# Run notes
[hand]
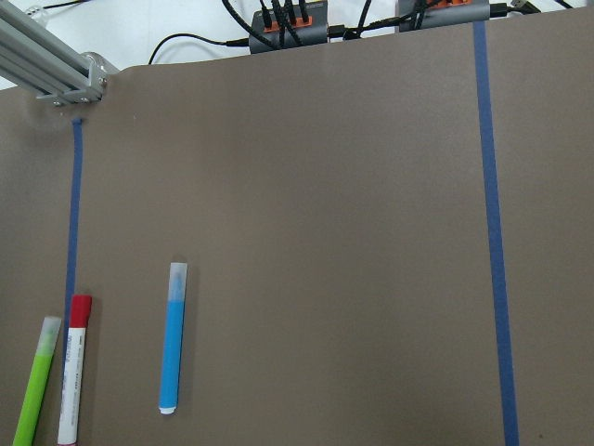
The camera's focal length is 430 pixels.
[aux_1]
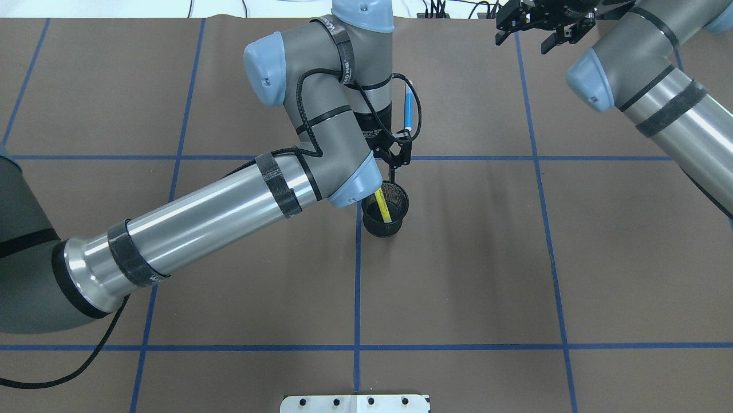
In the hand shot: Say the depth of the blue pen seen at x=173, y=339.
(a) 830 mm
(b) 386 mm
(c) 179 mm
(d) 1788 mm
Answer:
b
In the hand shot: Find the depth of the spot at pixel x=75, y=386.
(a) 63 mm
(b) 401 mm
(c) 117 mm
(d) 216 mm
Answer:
b
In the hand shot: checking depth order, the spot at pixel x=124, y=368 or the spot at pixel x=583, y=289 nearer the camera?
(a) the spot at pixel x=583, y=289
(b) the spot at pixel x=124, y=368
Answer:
a
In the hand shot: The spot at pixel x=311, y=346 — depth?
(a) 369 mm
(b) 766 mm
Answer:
a
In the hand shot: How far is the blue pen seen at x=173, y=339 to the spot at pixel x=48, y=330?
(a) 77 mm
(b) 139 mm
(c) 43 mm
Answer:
b
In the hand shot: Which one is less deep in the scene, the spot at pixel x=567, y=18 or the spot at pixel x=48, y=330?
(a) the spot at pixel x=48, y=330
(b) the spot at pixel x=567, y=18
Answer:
b
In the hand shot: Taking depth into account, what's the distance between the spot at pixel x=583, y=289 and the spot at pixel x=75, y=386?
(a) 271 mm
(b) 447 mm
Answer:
b
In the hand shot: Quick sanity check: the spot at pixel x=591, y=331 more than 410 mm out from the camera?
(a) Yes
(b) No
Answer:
b
